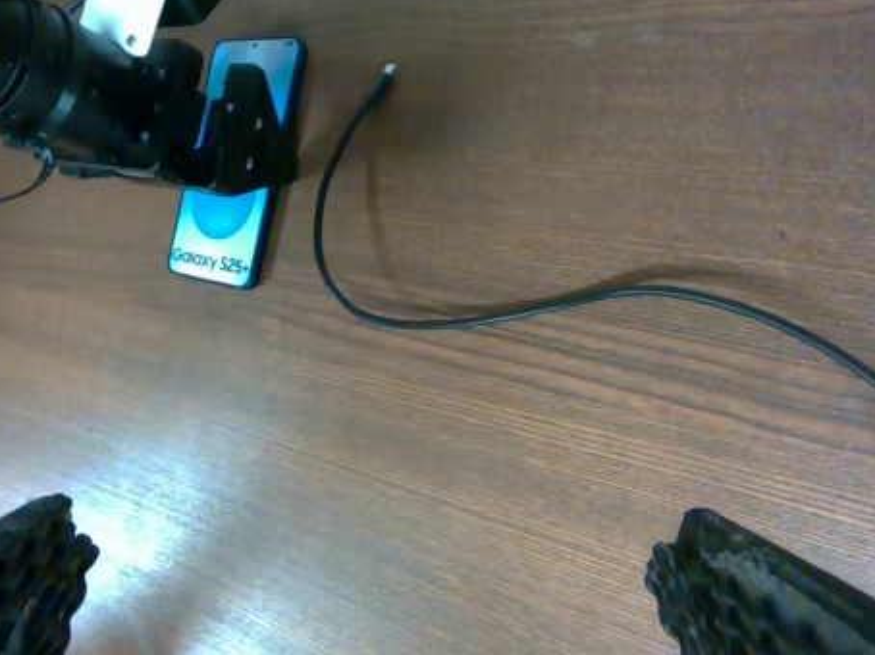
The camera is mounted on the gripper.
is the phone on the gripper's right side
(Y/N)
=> N
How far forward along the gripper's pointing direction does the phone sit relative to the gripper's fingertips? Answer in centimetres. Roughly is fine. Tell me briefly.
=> About 31 cm.
